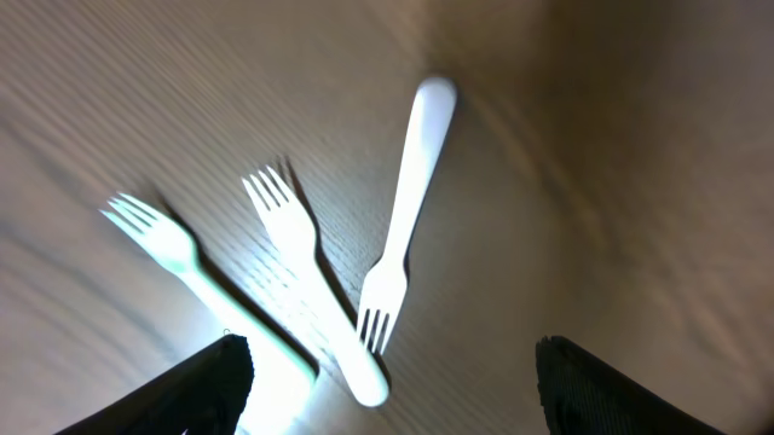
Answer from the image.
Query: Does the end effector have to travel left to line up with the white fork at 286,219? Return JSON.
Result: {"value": true}
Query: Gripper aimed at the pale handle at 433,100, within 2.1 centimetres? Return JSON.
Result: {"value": false}
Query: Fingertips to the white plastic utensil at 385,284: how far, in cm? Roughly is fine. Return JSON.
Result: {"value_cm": 14}
